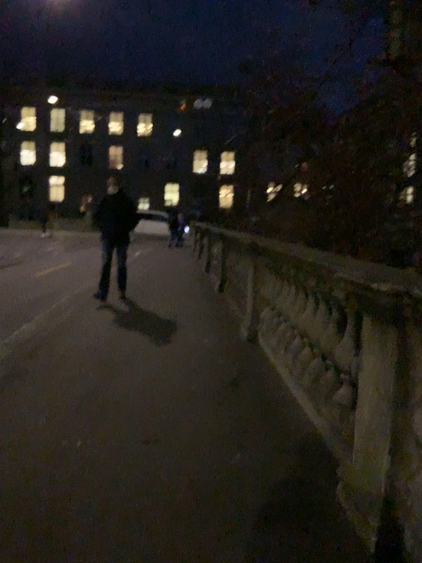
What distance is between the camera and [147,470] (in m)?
2.47

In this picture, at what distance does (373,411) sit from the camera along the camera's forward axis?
1.87 meters

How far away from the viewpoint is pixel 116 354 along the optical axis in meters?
4.53

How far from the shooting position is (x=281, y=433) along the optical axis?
2887 mm

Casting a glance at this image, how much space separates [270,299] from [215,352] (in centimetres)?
79

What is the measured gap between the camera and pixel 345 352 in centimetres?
256

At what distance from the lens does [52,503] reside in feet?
7.17

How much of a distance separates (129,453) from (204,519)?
0.72 metres

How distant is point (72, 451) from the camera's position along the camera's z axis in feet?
8.79

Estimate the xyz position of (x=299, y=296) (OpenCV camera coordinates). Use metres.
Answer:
(0.67, 0.16, 3.54)

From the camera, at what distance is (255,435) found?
285 centimetres

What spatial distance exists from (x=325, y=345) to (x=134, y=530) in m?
1.55

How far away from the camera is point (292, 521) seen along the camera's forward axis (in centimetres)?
205

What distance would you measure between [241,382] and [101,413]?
1.13 meters

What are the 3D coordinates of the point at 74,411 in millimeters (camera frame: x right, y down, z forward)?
(-927, 930, 3227)

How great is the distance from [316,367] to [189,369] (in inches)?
53.6

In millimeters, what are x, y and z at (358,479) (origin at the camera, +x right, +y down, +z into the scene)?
(627, 863, 1996)

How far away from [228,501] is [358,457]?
64 cm
